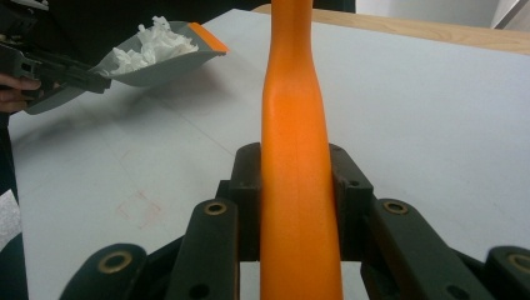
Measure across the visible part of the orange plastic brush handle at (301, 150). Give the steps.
True size ~ 2.1 cm
Opposite edges: (263, 150), (328, 150)
Apparent size = 328 - 263 = 65 px
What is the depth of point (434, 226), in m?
0.186
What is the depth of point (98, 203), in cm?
27.0
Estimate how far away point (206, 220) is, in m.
0.066
